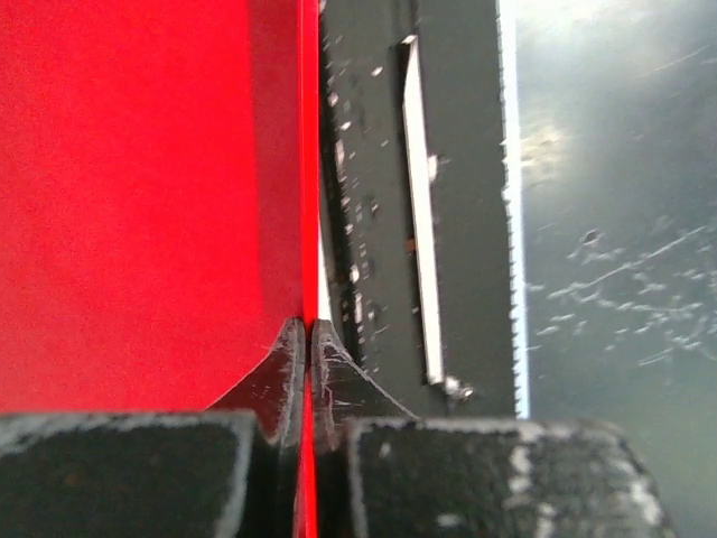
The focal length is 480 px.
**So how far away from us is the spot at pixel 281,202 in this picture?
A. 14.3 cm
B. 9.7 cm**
A

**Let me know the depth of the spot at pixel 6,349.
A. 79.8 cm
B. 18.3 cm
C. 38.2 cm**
B

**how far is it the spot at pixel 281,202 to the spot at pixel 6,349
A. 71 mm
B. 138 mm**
B

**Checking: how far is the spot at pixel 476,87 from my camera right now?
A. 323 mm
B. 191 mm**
A

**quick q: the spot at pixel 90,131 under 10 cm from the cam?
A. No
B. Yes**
A

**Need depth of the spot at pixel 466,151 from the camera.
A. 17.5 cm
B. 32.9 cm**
B

